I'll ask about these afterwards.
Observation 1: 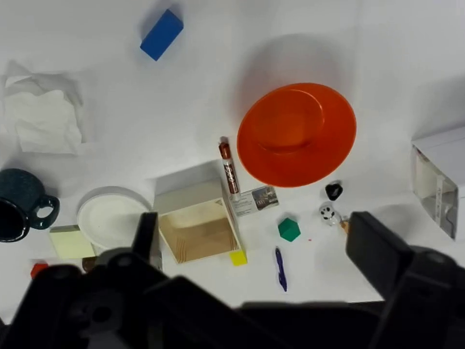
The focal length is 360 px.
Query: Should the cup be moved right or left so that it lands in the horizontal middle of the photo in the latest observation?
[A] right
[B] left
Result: A
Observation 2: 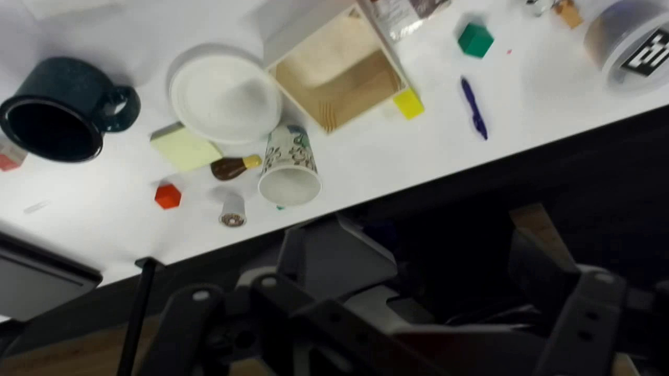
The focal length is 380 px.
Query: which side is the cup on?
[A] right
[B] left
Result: B
